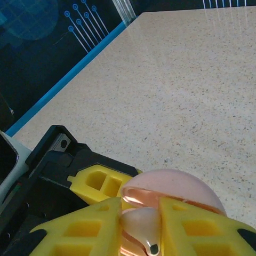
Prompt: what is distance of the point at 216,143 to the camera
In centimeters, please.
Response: 30.2 cm

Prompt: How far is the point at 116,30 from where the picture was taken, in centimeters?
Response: 79.0 cm

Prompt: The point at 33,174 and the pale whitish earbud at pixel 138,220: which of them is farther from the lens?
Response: the point at 33,174

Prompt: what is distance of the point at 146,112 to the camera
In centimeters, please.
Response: 41.3 cm

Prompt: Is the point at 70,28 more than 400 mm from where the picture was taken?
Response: yes

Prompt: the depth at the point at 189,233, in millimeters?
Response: 70 mm

